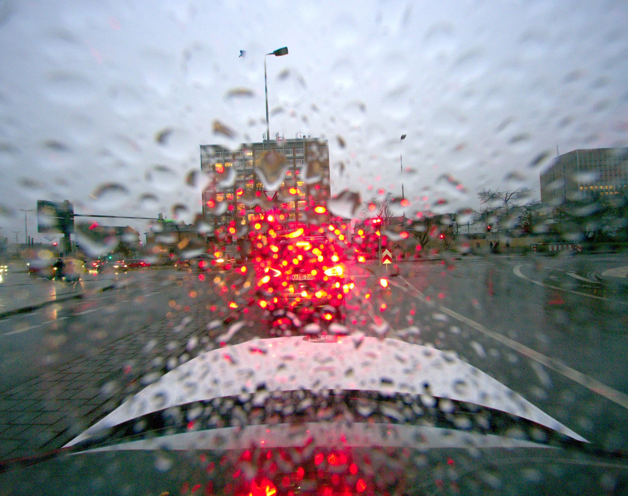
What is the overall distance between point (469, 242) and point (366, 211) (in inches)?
1957

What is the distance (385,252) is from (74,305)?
1276 cm

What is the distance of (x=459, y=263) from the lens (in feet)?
54.6

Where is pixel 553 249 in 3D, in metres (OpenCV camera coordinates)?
(22.05, 0.26, 22.09)

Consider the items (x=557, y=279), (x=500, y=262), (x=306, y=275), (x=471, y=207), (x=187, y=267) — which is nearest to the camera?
(x=306, y=275)

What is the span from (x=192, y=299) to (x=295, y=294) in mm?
4485

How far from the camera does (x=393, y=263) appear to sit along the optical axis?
40.6ft

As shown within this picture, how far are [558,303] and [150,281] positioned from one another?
6360 cm

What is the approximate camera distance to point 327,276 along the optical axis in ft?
15.9

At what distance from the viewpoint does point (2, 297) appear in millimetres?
10939

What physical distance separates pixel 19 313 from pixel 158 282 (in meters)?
53.2

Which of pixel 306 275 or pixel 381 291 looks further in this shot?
pixel 381 291

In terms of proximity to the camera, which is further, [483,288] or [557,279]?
[557,279]

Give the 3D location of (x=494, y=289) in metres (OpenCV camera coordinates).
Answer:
(5.97, 1.42, 7.95)

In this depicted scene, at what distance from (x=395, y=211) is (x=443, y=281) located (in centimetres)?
664

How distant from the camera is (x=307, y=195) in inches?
512

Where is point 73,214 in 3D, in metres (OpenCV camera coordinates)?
(-19.34, -2.49, 18.52)

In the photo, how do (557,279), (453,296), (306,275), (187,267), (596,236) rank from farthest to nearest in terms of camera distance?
(596,236) → (187,267) → (557,279) → (453,296) → (306,275)

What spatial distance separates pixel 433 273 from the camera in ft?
38.5

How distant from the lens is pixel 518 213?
43.9 metres

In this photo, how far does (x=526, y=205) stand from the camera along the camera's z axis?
4277 centimetres

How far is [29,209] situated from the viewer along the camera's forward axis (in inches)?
2057

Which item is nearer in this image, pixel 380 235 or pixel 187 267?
pixel 380 235
